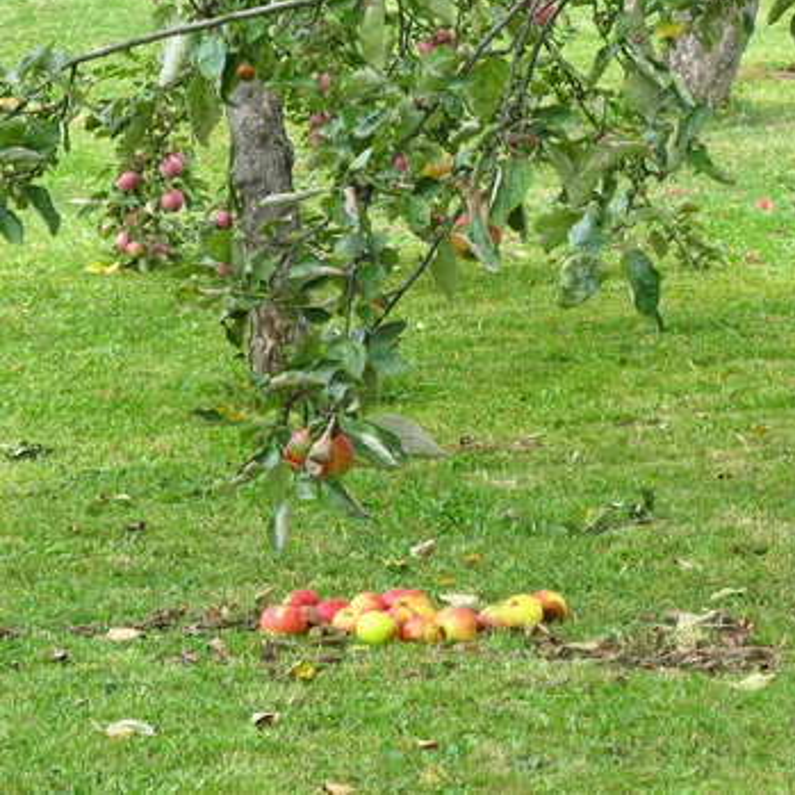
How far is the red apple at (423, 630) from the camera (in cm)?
1206.4
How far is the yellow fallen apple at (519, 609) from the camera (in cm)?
1232.9
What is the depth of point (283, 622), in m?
12.290
